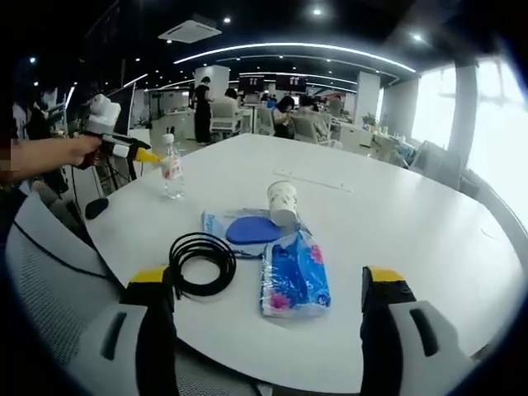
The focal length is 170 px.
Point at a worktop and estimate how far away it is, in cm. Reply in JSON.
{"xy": [412, 223], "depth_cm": 40.4}
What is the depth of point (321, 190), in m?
0.55
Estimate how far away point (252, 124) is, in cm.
359.8
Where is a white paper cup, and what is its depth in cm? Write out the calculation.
Location: (282, 202)
Endpoints: (281, 180), (283, 227)
Apparent span = sqrt((283 - 281)^2 + (227 - 180)^2) = 47 px
Physical span: about 10.1 cm
Depth = focal length * physical span / apparent span = 170 * 10.1 / 47 = 36.5 cm
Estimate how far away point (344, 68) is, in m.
4.03
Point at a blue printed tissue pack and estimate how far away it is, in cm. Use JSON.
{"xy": [294, 276], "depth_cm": 24.0}
